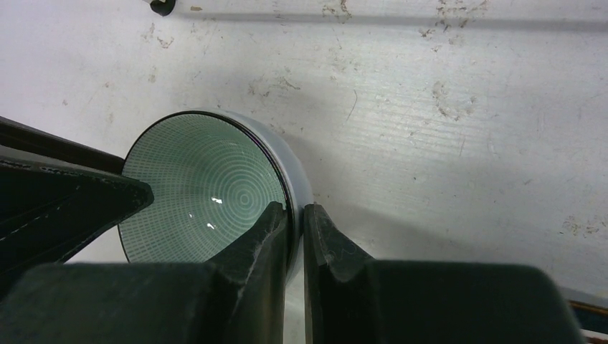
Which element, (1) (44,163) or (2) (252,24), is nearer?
(1) (44,163)

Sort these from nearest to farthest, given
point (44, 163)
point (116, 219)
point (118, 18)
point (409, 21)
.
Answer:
point (44, 163) → point (116, 219) → point (409, 21) → point (118, 18)

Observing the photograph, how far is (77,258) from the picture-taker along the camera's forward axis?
32.8 centimetres

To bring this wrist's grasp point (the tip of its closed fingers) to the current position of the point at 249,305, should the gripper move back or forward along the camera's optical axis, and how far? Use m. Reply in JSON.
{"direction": "back", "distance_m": 0.101}

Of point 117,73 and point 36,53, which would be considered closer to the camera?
point 117,73

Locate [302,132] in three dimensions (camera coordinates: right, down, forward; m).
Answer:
(0.000, -0.026, 0.213)

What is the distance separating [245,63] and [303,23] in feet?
0.17

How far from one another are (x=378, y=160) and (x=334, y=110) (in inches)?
1.72

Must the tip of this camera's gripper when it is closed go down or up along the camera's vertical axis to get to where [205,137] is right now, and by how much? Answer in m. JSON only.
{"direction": "up", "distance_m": 0.037}

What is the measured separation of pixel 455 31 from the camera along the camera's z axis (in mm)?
172

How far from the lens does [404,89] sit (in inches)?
7.24

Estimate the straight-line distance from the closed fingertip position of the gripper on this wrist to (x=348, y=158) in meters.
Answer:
0.07

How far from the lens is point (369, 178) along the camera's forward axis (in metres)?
0.19

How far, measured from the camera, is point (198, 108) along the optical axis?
0.25m

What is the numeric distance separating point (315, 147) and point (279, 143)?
0.193 feet

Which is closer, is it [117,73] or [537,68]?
[537,68]

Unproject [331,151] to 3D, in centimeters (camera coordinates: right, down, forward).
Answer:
(2.0, -1.3, 20.4)

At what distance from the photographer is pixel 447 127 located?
0.17 meters

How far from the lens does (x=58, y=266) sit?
0.03 m

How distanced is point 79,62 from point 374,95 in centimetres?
30.7

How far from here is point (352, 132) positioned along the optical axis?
0.20 meters

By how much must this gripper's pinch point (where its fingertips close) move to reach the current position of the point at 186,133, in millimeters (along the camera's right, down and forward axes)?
(-60, -39, 20)

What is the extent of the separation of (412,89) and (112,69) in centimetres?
27.5

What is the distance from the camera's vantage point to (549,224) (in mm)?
156

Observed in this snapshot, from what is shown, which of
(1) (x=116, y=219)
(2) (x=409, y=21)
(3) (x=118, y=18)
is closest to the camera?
(1) (x=116, y=219)

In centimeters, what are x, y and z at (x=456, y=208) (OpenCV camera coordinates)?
(8.7, 2.1, 17.4)

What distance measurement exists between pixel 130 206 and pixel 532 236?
0.680 feet
